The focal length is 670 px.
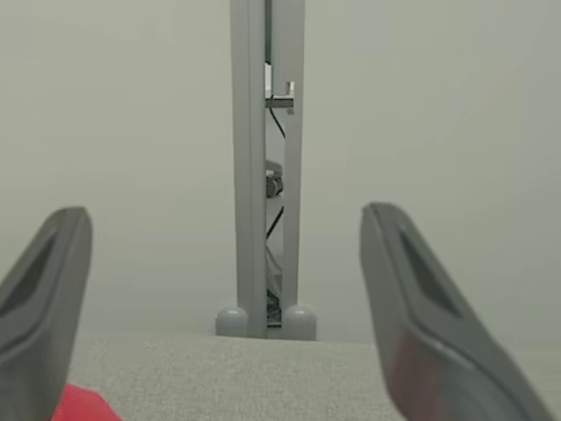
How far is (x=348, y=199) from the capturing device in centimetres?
72.9

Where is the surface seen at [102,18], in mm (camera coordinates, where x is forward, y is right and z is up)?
(664, -185, 198)

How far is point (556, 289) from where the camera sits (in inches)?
29.66

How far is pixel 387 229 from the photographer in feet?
0.326

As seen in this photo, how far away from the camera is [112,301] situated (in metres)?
0.774

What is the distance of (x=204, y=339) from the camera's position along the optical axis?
0.490 metres

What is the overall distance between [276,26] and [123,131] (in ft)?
0.647

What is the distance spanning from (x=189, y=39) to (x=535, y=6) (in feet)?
1.110

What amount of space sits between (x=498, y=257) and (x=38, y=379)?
71.4 centimetres

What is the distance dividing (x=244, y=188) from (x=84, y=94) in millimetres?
200

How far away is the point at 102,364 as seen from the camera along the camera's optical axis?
0.438m

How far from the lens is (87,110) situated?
69.6cm

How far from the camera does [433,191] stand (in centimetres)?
72.3

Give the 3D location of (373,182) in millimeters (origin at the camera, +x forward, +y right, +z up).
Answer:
(722, 97, 31)

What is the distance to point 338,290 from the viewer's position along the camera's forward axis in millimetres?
773

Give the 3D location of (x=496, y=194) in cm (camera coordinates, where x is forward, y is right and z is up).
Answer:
(72.0, 22.3, 1.8)

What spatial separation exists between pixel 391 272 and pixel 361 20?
0.608m
